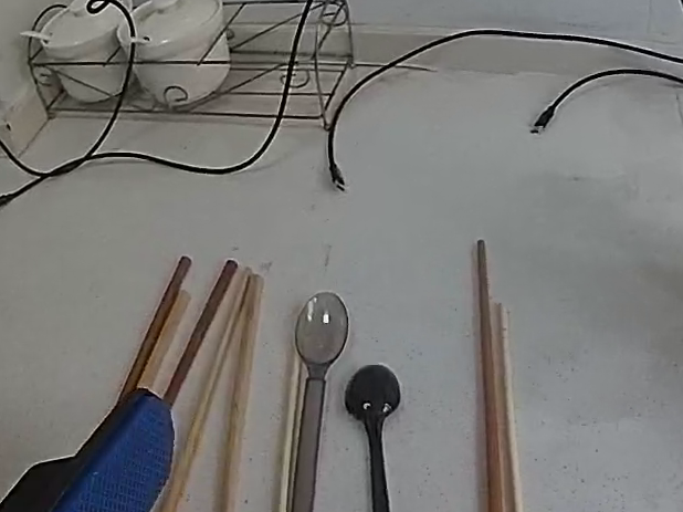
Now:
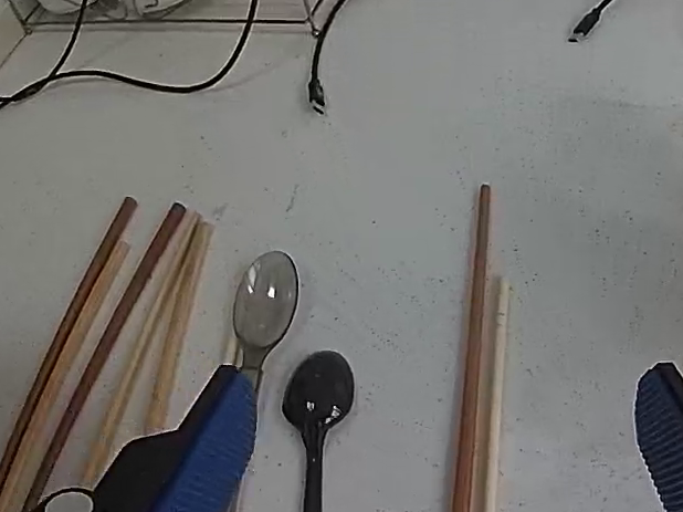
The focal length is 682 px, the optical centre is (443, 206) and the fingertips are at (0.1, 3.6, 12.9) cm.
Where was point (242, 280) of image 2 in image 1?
[300, 314]
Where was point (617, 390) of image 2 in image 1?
[592, 375]
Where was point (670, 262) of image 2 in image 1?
[622, 288]
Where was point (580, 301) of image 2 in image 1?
[559, 317]
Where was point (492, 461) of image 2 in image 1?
[511, 432]
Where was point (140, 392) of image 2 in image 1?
[219, 404]
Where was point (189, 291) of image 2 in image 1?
[251, 326]
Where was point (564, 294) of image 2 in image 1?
[546, 313]
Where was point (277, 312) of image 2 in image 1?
[332, 336]
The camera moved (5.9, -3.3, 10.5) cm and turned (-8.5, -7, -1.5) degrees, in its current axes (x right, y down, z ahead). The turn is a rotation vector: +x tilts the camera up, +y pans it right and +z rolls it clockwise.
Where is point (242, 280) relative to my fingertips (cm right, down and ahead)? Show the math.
In image 1: (300, 314)
Lens distortion: small
Corrected for the turn = (300, 314) rotated by (8.5, 7, 1.5) degrees = (385, 208)
Parallax in x = 385 − 242 = 143 px
Pixels from centre = 385 − 443 = -58 px
Depth = (focal length × move right − pixels from centre × move ahead) ÷ parallax = (682 × 5.9 − (-58) × 10.5) ÷ 143 = (4023.8 − (-609)) ÷ 143 = 4632.8 ÷ 143 = 32.4 cm
Right of the camera ≈ -9.9 cm
Down from the camera ≈ 3.6 cm
Offset = (right, down, depth) − fingertips = (-9.9, 3.6, 32.4) − (0.1, 3.6, 12.9) = (-10.0, 0.0, 19.5) cm
Would the fingertips close on that exact spot? no
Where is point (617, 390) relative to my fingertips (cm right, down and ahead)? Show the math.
In image 1: (592, 375)
Lens distortion: small
Corrected for the turn = (592, 375) rotated by (8.5, 7, 1.5) degrees = (674, 279)
Parallax in y = 279 − 390 = -111 px
Pixels from centre = 279 − 206 = 73 px
Depth = (focal length × move down − pixels from centre × move ahead) ÷ parallax = (682 × (-3.3) − 73 × 10.5) ÷ (-111) = (-2250.6 − 766.5) ÷ (-111) = -3017.1 ÷ (-111) = 27.2 cm
Right of the camera ≈ 7.3 cm
Down from the camera ≈ 7.7 cm
Offset = (right, down, depth) − fingertips = (7.3, 7.7, 27.2) − (0.1, 3.6, 12.9) = (7.2, 4.1, 14.3) cm
Would the fingertips close on that exact spot? no
